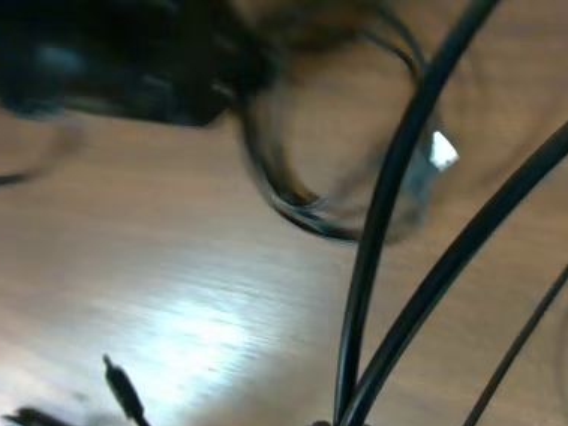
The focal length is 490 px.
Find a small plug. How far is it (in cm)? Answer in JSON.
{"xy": [134, 410], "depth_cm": 41.7}
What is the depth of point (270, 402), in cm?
34.9
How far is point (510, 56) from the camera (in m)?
0.231
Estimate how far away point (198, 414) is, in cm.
39.0
